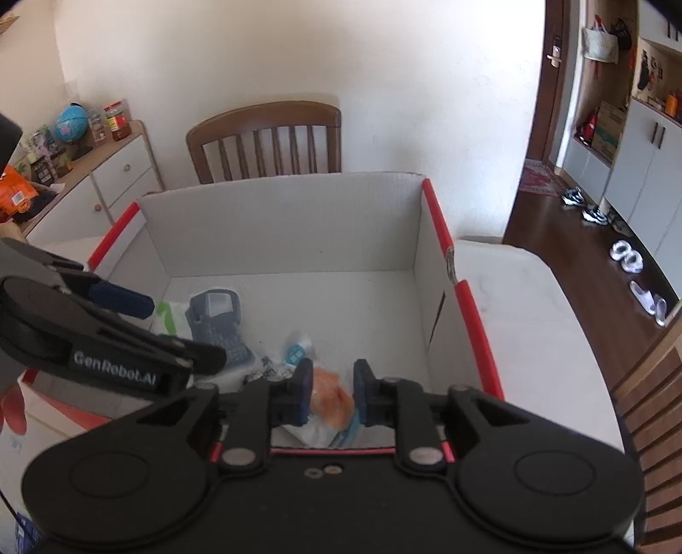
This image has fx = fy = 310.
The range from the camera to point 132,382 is 10cm.
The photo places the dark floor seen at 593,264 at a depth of 140cm.
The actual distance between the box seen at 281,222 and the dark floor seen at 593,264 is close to 193cm.
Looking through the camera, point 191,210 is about 27cm away.
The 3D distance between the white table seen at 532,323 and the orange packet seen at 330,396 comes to 21cm.
